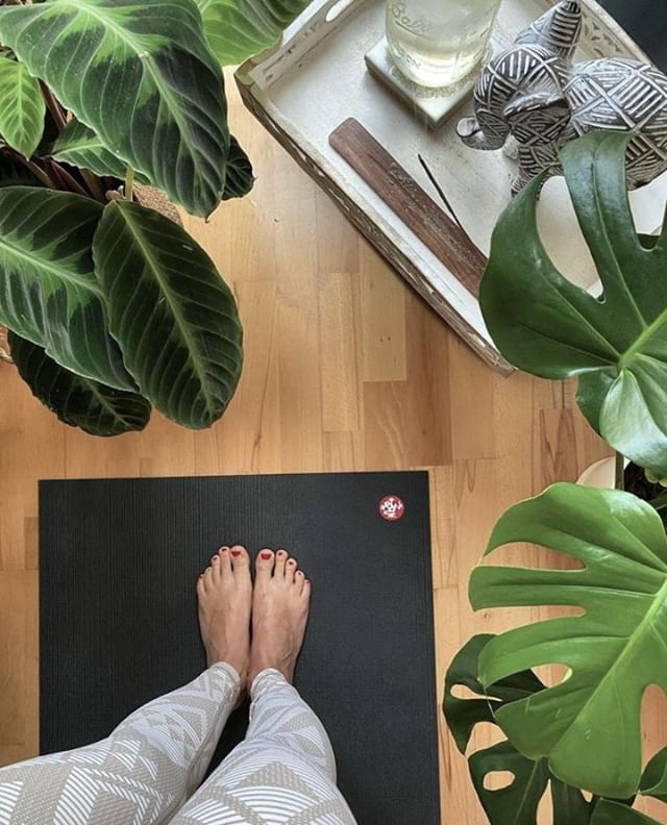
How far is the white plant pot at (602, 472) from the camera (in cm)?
122.5
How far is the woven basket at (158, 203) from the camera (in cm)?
115.9
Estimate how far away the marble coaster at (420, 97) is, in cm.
112.6
